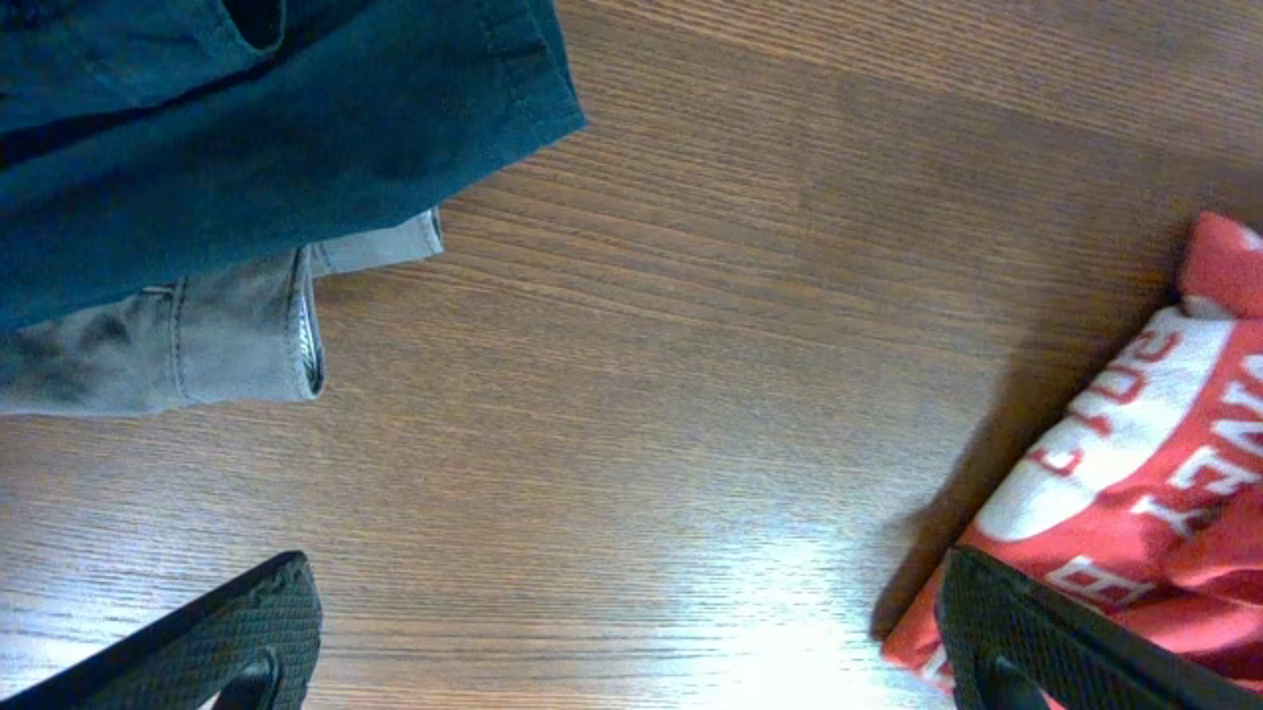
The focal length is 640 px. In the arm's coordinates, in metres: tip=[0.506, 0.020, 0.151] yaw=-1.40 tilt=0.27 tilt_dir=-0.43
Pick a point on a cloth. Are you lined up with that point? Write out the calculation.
Cloth: at (1119, 515)
Where the gripper would land: (566, 351)
Error right in the picture ≈ 0.236 m
Error up in the picture ≈ -0.073 m
Picture right, in the arm's axes = (cos(yaw), sin(yaw)) = (cos(-1.40), sin(-1.40)) = (0.170, -0.985)
Picture up, in the arm's axes = (-sin(yaw), cos(yaw)) = (0.985, 0.170)
Move = error right × picture right + error up × picture up = 0.236 × (0.170, -0.985) + (-0.073) × (0.985, 0.170) = (-0.032, -0.245) m
Goal = tip + move = (0.506, 0.020) + (-0.032, -0.245) = (0.474, -0.225) m
Length of the move = √((-0.032)² + (-0.245)²) = 0.247 m
Lined up (within 0.02 m)? 0.247 ≥ 0.02, so no
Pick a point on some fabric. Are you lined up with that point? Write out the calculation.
Fabric: at (208, 338)
Where the gripper would land: (566, 351)
Error right in the picture ≈ -0.105 m
Error up in the picture ≈ 0.017 m
Picture right, in the arm's axes = (cos(yaw), sin(yaw)) = (cos(-1.40), sin(-1.40)) = (0.170, -0.985)
Picture up, in the arm's axes = (-sin(yaw), cos(yaw)) = (0.985, 0.170)
Move = error right × picture right + error up × picture up = -0.105 × (0.170, -0.985) + 0.017 × (0.985, 0.170) = (-0.001, 0.106) m
Goal = tip + move = (0.506, 0.020) + (-0.001, 0.106) = (0.505, 0.126) m
Length of the move = √((-0.001)² + 0.106²) = 0.106 m
Lined up (within 0.02 m)? 0.106 ≥ 0.02, so no
